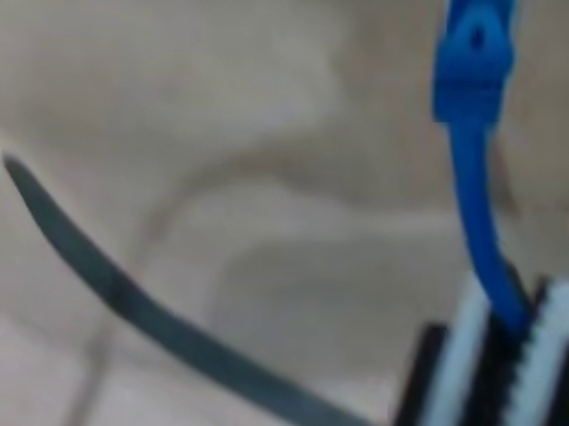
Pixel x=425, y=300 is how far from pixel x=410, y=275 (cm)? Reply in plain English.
A straight line from pixel x=410, y=275 to pixel x=425, y=300 would be 1.0 centimeters long.

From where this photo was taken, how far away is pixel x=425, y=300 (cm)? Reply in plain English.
Pixel x=425, y=300 is at a depth of 29.0 centimeters.

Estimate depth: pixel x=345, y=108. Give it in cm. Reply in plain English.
Pixel x=345, y=108 sits 24.8 centimeters from the camera.

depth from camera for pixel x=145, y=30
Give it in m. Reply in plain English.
From where the picture was taken, pixel x=145, y=30 is about 0.253 meters away.

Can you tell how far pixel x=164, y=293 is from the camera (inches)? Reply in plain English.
Pixel x=164, y=293 appears at a camera distance of 13.2 inches.

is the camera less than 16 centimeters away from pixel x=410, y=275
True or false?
False

